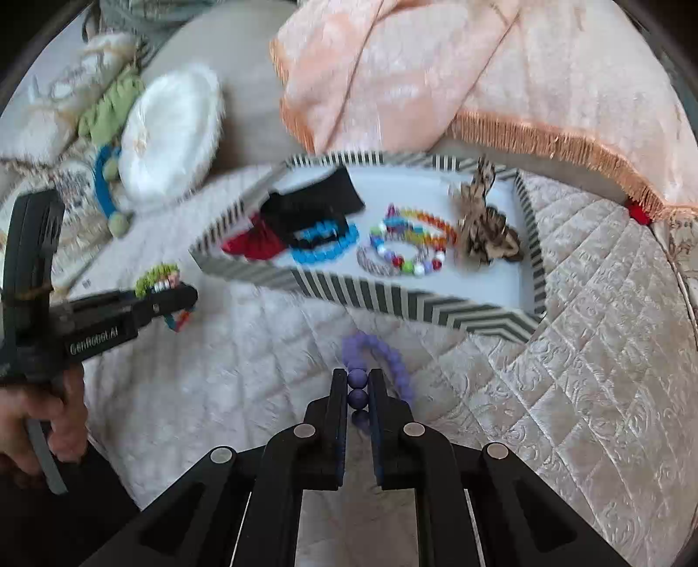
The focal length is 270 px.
**Question:** Does point (348,360) fall at a range of less than 5 inches from the camera? Return a boolean.
**Answer:** false

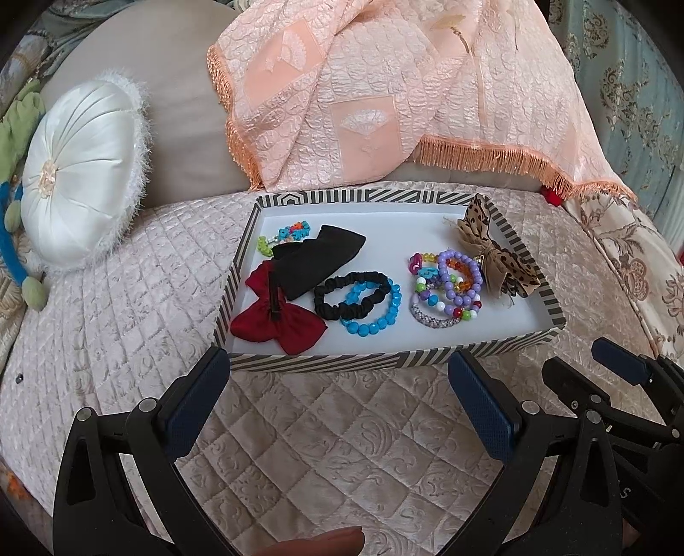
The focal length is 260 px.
**Question:** Does point (253,88) fall at a range of less than 9.3 inches from the camera? Return a boolean.
**Answer:** false

